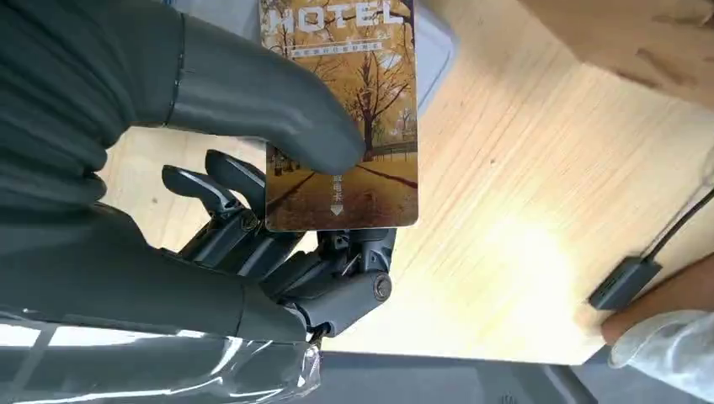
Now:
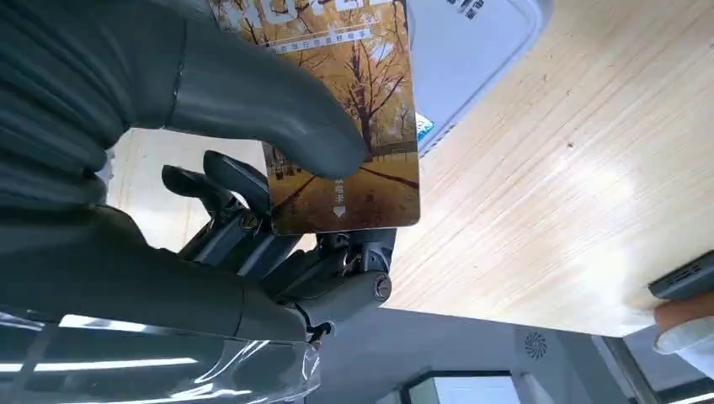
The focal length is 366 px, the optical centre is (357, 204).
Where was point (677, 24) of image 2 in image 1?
[542, 61]
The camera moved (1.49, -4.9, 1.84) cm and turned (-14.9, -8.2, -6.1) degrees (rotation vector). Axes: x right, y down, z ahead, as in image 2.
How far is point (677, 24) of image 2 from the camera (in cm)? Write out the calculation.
Match in image 1: (542, 61)
Lens distortion: small
With the camera's turn undone = (542, 61) rotated by (14.9, 8.2, 6.1) degrees = (675, -56)
Shift in y = -56 − 24 = -80 px
Pixels from centre = -56 − 204 = -260 px
Depth = (focal length × move down − pixels from centre × move ahead) / shift = (366 × (-4.9) − (-260) × 1.84) / (-80) = (-1793.4 − (-478.4)) / (-80) = -1315 / (-80) = 16.4 cm
